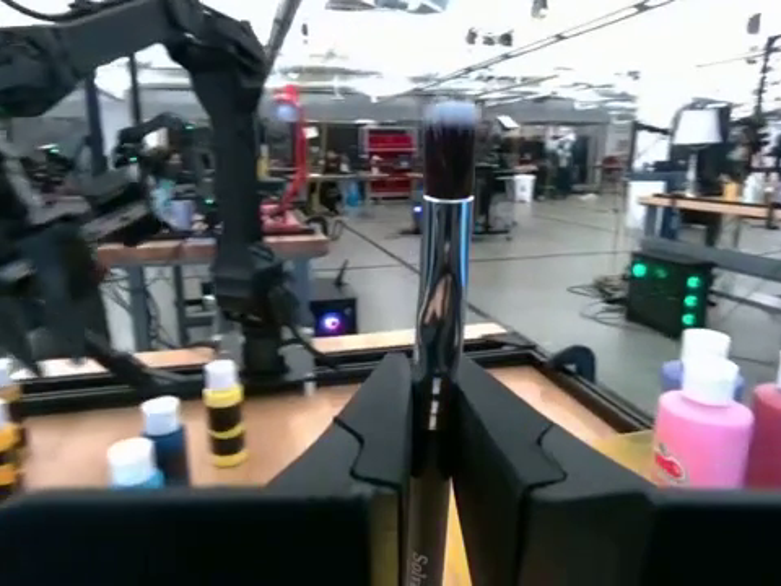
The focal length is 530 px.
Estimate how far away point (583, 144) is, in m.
5.700
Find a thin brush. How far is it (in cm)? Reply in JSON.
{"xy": [451, 116], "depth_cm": 7.8}
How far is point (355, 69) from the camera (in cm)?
537.5
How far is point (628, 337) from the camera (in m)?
3.235
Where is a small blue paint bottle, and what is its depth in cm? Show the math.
Position in the image: (132, 461)
Endpoints: (110, 465), (153, 462)
Span in the image = √((153 - 110)² + (465 - 462)²) = 43 px
True span ≈ 2.7 cm
Distance from the camera = focal length · true span / span in the image = 530 · 2.7 / 43 = 33.3 cm
